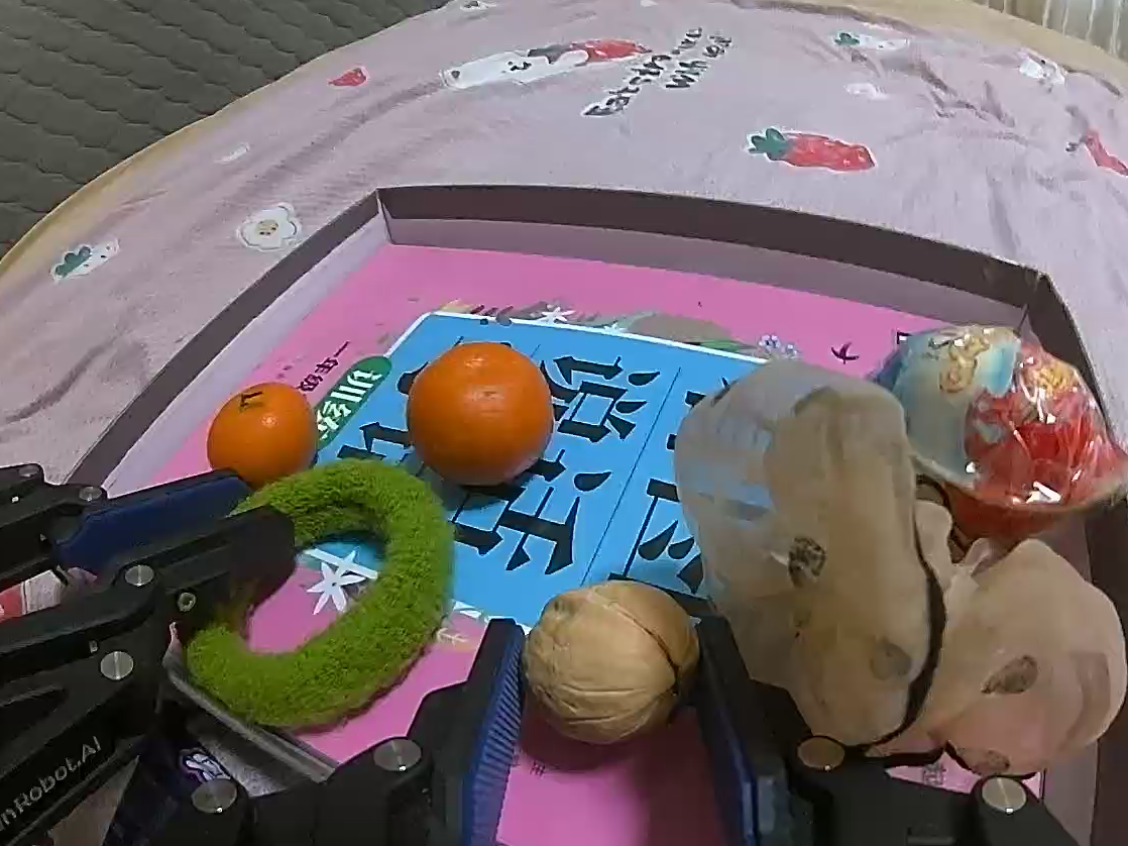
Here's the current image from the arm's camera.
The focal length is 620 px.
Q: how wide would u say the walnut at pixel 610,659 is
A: about 3.1 cm
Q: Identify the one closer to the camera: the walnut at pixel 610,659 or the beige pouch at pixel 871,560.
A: the beige pouch
